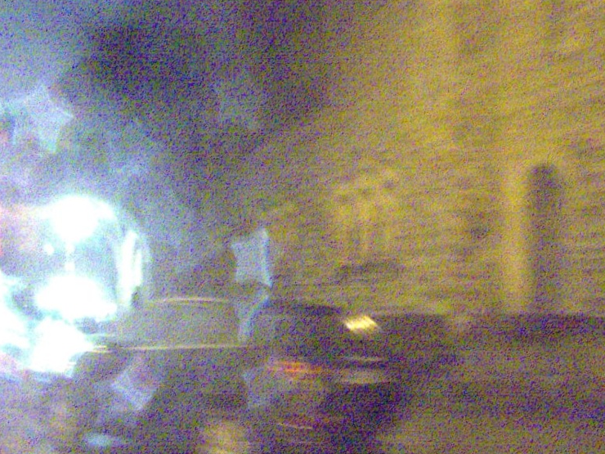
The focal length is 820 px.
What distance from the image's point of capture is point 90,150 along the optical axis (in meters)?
27.6

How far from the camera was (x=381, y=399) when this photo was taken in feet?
22.2

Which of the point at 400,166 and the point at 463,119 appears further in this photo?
the point at 400,166

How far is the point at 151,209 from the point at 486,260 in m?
16.5

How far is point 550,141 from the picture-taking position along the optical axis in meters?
13.4

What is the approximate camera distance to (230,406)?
6.89 metres

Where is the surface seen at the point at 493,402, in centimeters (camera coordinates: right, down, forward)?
(269, 239, 1133)

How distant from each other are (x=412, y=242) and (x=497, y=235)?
1553 mm

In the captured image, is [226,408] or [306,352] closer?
[306,352]

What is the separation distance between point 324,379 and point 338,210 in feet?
39.3

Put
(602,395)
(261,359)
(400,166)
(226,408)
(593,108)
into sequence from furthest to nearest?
(400,166) > (593,108) > (602,395) > (226,408) > (261,359)

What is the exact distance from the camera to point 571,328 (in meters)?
12.1

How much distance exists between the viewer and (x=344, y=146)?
18.0 metres

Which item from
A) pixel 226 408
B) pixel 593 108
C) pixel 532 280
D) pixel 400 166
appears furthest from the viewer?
pixel 400 166

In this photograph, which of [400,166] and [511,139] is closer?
[511,139]

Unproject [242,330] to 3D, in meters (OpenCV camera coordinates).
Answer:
(-0.51, 0.86, 6.95)

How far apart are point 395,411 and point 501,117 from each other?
8.89 meters

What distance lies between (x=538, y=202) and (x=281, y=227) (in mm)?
8807

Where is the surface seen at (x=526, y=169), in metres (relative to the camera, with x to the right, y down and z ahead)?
(3.82, -0.94, 14.02)

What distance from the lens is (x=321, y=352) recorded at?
22.0 ft

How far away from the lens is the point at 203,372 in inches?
273

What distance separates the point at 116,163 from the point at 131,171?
1.90ft

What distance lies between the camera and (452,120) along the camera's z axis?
14.3m
